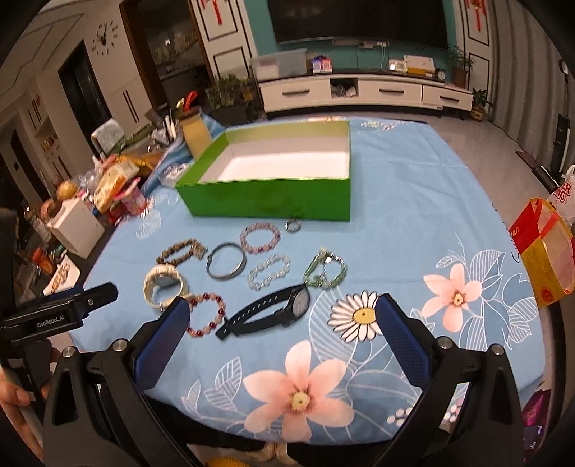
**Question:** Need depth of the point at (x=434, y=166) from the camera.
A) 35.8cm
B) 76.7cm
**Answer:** A

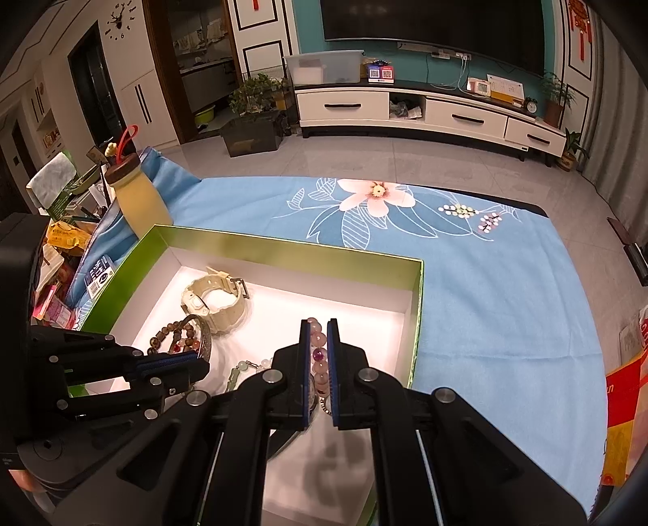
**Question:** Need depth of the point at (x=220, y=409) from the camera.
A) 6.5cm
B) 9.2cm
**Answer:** A

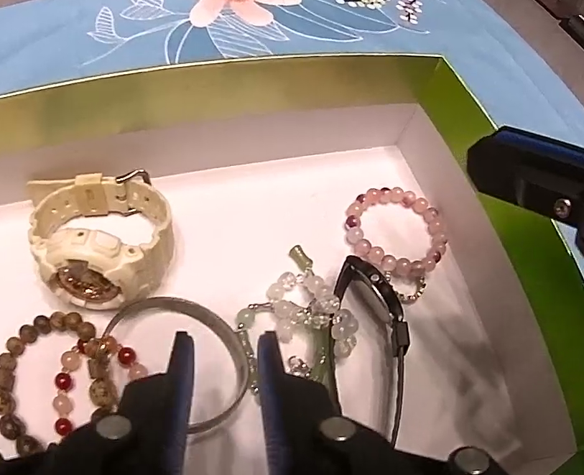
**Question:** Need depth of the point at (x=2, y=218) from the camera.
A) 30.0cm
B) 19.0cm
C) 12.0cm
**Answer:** B

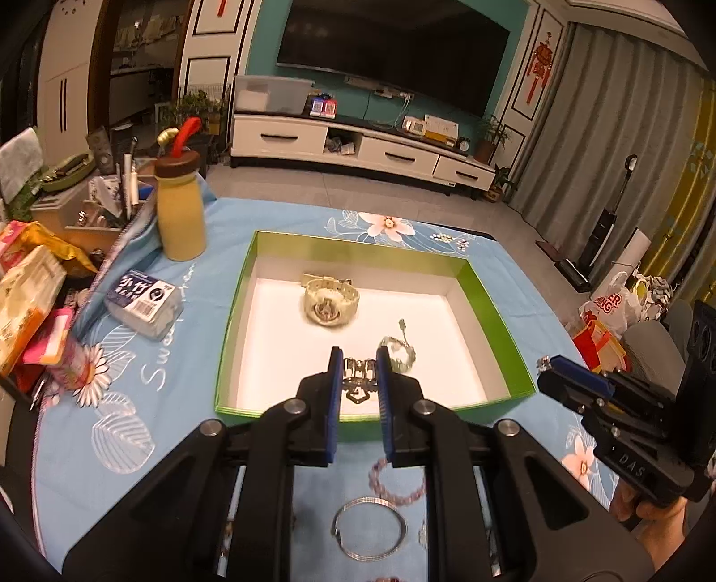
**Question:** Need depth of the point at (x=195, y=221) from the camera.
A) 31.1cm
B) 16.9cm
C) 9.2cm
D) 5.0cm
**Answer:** A

